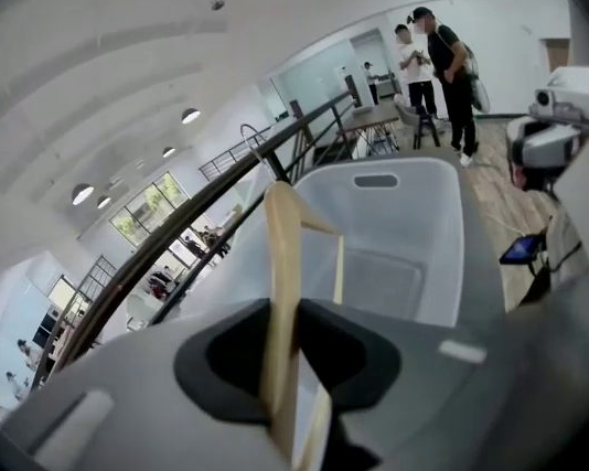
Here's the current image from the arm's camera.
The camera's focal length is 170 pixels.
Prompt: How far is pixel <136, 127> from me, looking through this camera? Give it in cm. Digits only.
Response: 287

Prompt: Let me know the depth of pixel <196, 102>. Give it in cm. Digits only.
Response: 379

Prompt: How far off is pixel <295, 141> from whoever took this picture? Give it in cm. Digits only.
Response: 340

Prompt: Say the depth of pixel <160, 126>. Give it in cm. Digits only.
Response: 365

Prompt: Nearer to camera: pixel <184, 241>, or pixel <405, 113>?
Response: pixel <405, 113>

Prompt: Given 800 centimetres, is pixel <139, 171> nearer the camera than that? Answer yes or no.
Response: yes

